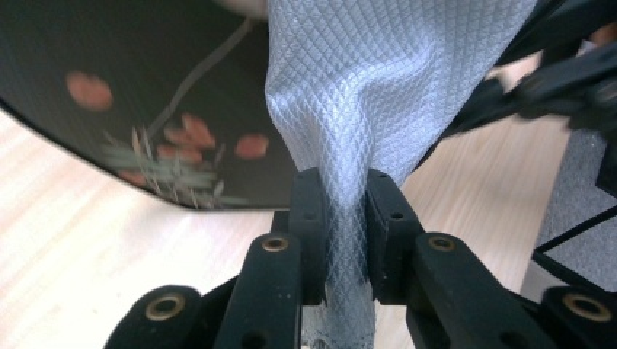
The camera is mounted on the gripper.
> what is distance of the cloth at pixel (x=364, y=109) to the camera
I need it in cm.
9cm.
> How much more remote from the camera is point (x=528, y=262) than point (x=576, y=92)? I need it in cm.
12cm.
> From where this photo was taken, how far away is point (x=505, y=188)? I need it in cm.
26cm.
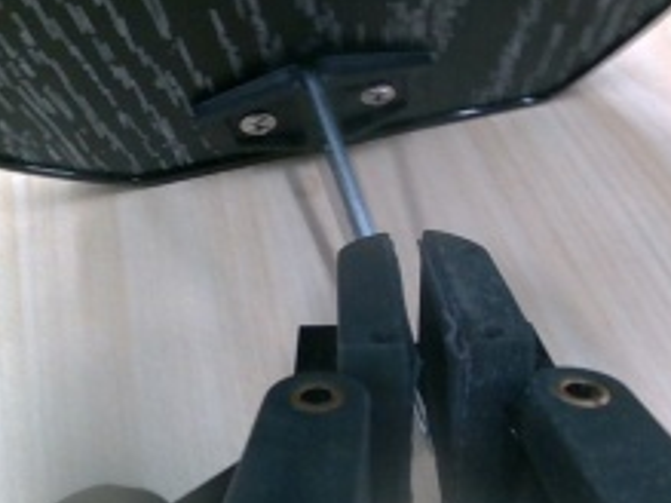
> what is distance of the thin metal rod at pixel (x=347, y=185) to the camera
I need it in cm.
11cm.
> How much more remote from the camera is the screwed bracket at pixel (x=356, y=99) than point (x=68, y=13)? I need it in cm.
3cm.
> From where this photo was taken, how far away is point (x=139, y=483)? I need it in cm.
12cm.
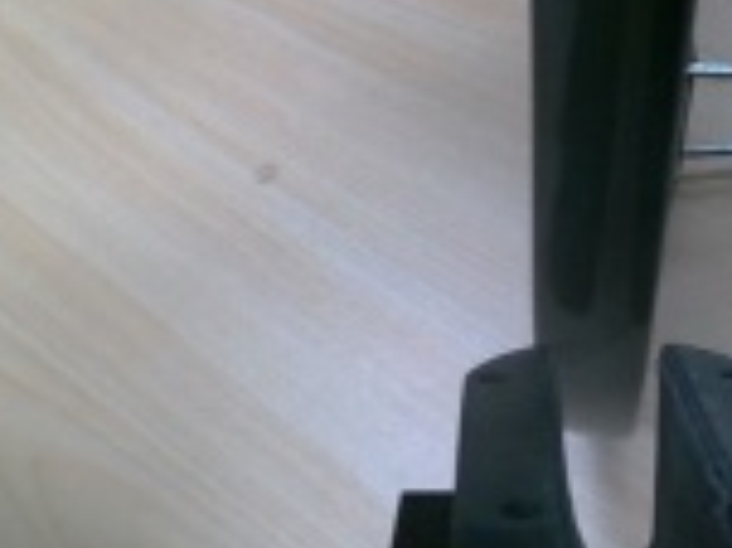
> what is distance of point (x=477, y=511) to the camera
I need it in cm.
8cm.
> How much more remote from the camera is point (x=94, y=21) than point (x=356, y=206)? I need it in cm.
8cm.
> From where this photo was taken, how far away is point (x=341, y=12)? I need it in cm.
28cm.
